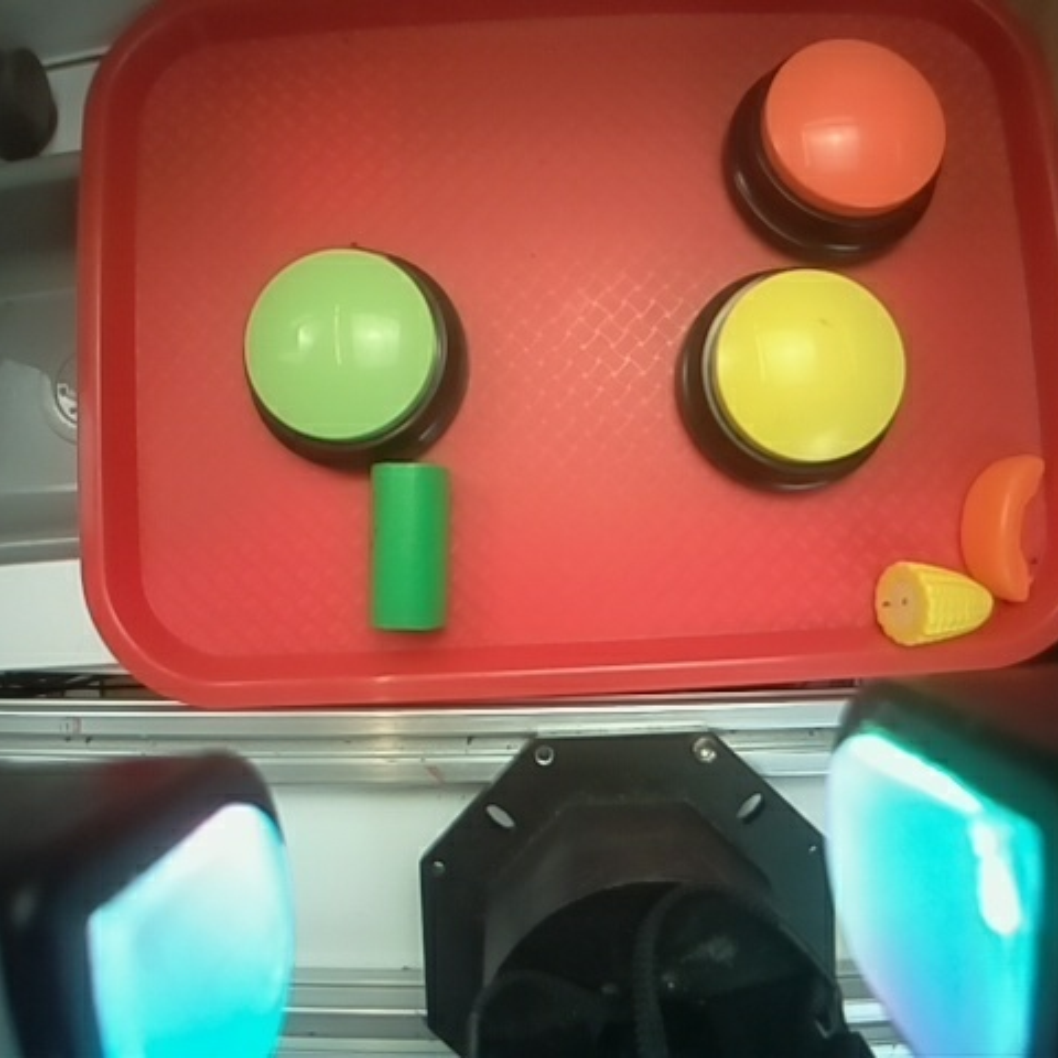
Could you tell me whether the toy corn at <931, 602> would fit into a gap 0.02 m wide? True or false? False
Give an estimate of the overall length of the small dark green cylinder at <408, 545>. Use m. 0.062 m
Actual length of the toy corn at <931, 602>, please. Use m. 0.047 m
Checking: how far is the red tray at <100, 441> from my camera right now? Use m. 0.288 m
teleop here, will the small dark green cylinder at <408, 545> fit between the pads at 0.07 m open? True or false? True
